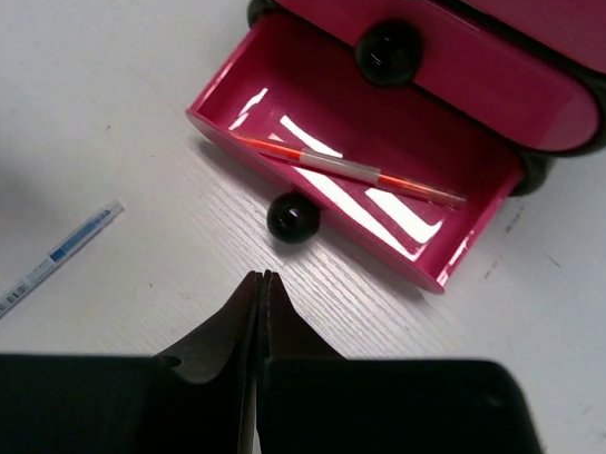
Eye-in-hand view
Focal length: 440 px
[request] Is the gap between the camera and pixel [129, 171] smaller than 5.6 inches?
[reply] No
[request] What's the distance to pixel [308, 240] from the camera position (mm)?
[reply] 270 millimetres
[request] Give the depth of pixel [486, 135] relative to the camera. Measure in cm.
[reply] 26.3 centimetres
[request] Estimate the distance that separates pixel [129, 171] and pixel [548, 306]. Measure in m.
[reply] 0.273 metres
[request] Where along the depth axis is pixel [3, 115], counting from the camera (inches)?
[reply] 11.5 inches
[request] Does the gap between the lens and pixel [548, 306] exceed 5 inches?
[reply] Yes
